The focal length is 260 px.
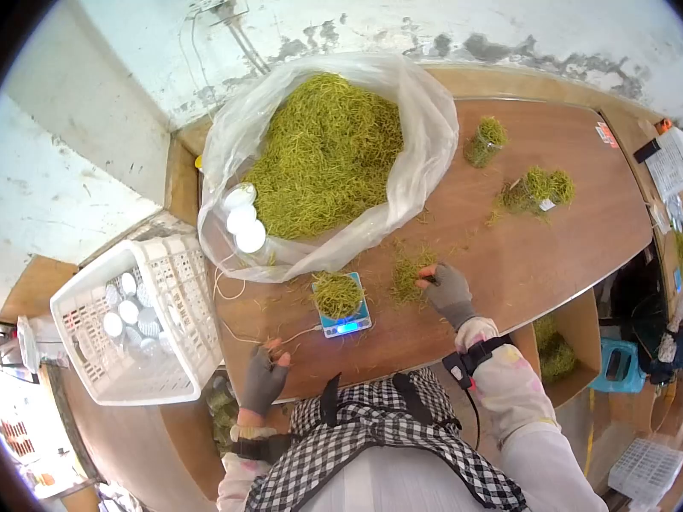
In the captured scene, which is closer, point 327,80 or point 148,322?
point 327,80

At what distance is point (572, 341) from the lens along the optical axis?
3.247ft

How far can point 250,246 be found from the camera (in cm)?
61.6

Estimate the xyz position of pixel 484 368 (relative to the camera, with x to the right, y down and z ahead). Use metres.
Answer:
(0.224, 0.179, 0.343)

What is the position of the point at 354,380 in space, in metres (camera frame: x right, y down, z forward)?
(0.027, 0.283, 0.548)

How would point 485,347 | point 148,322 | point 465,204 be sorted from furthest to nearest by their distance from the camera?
1. point 148,322
2. point 465,204
3. point 485,347

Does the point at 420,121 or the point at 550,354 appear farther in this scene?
the point at 550,354

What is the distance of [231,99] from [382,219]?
43.7 cm

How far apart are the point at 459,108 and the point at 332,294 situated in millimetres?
711

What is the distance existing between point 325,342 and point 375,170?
0.426 m

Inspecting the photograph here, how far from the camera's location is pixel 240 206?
60.7 cm

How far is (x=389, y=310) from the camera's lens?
22.47 inches

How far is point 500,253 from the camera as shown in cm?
58.5

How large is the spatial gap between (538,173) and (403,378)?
1.876ft

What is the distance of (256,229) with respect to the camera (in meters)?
0.605

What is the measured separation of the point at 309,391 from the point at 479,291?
1.547 ft

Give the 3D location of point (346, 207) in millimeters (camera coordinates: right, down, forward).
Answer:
(11, -113, 604)

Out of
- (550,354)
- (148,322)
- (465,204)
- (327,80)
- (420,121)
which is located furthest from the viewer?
(550,354)

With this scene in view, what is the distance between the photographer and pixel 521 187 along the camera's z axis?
0.519 meters

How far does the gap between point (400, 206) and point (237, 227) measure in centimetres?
39.1

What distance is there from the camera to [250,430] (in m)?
0.332

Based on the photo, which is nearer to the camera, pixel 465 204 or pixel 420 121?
pixel 420 121

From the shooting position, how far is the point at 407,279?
581 millimetres
